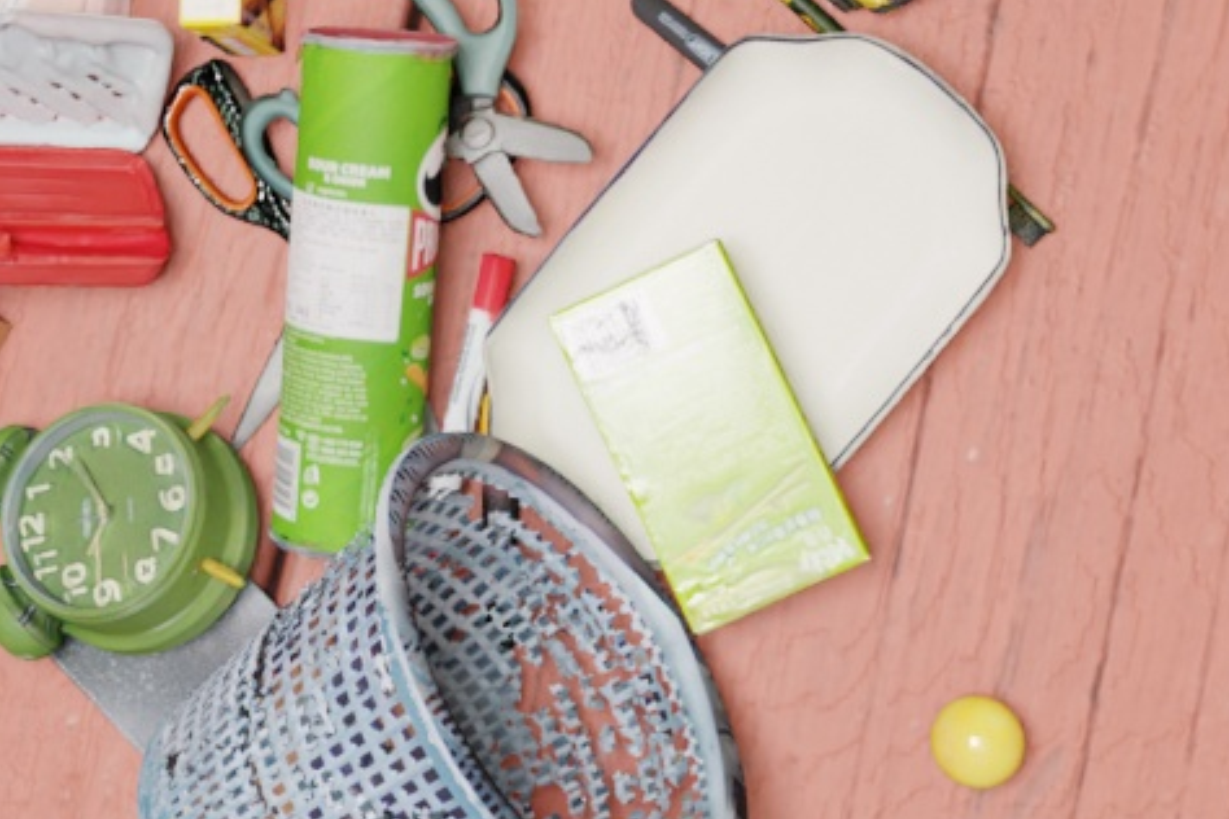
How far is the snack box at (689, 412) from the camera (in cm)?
105.3
